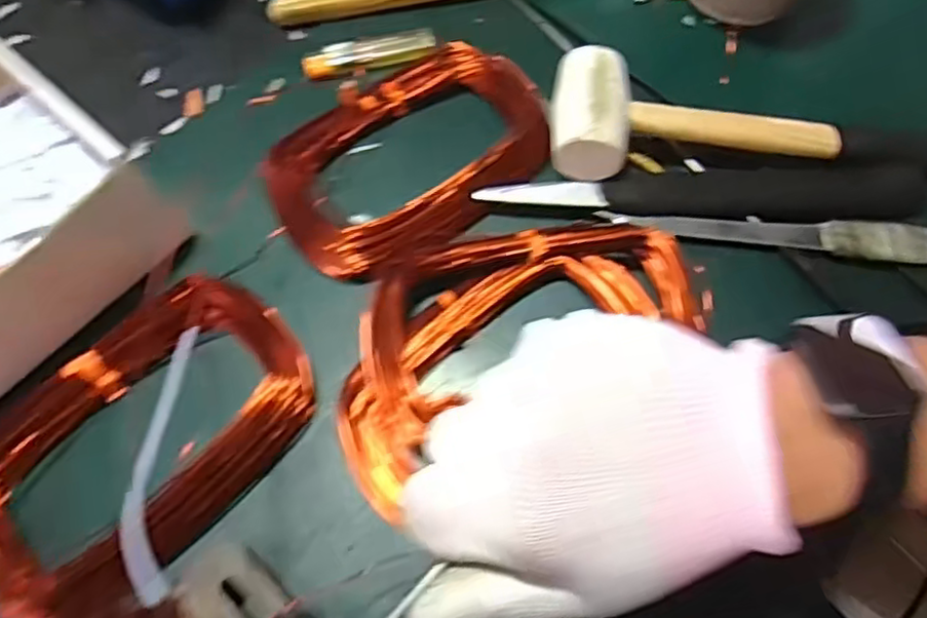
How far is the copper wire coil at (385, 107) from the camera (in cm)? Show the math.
Opposite edges: (280, 227), (541, 96)
Real span ~ 18.2 cm
Span in the image = sqrt((541 - 280)**2 + (227 - 96)**2) = 292 px
Focal length ~ 690 px
Depth = focal length * real span / span in the image = 690 * 18.2 / 292 = 43.0 cm
